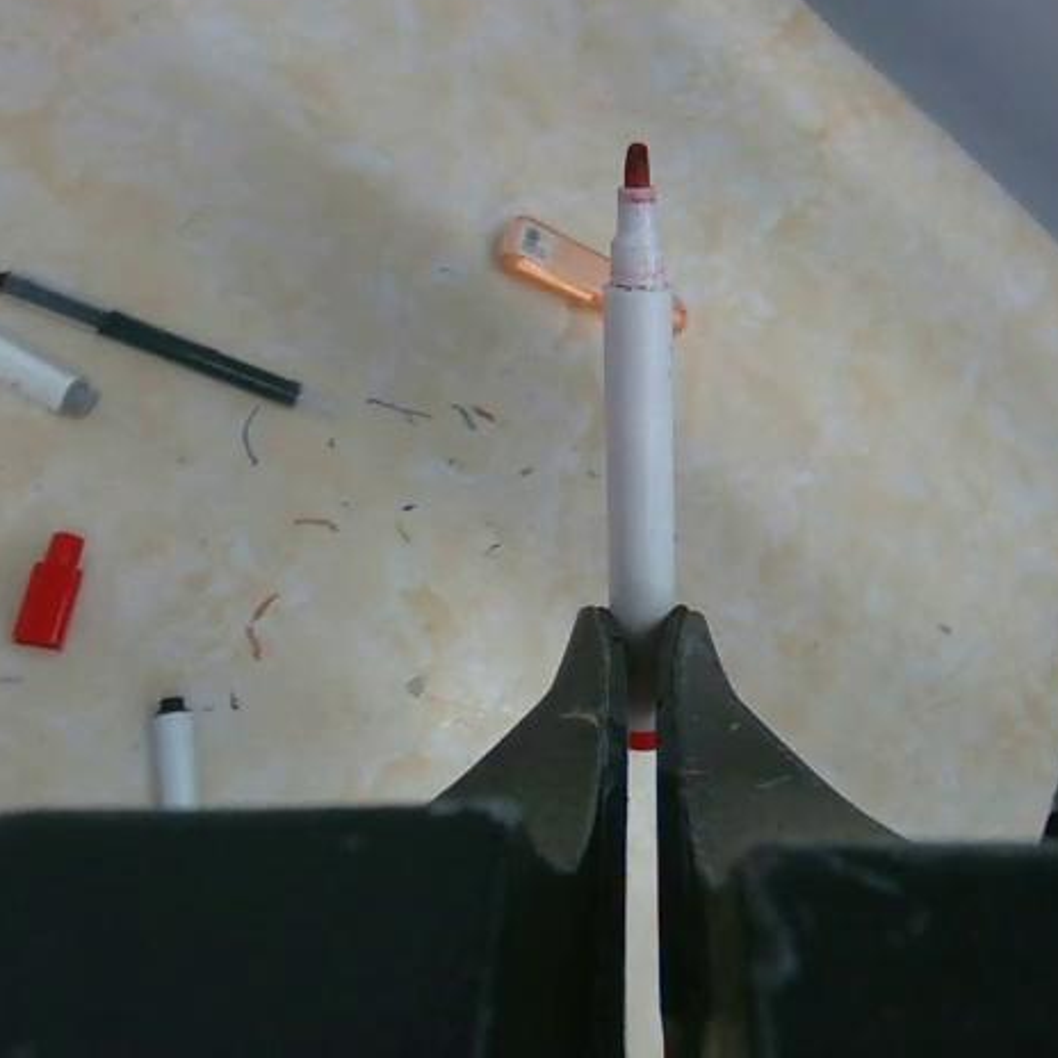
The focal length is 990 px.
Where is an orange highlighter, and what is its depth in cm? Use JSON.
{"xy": [548, 258], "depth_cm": 40.4}
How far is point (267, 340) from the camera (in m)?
0.352
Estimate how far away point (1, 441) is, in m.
0.302
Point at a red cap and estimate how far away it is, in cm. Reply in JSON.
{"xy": [44, 614], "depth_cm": 28.3}
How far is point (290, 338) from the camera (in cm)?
35.7
